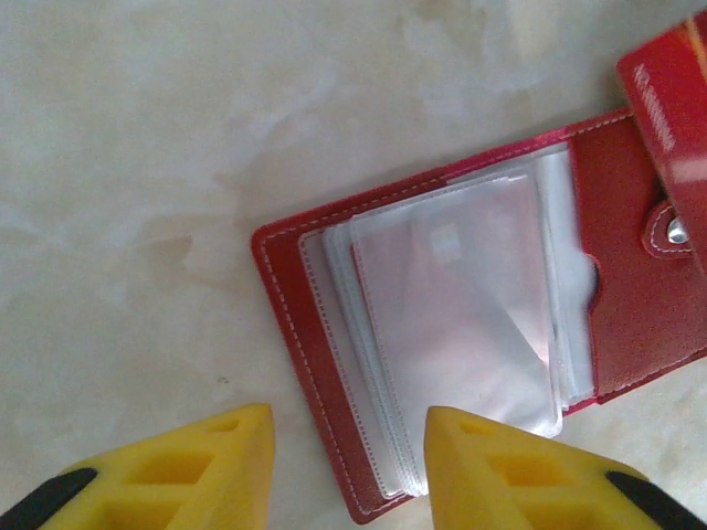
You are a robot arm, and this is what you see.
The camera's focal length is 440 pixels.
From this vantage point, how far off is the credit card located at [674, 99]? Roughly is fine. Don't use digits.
twelve centimetres
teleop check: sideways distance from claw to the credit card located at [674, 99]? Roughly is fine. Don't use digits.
right: nine centimetres
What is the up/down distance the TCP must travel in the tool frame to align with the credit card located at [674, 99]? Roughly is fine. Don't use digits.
up: six centimetres
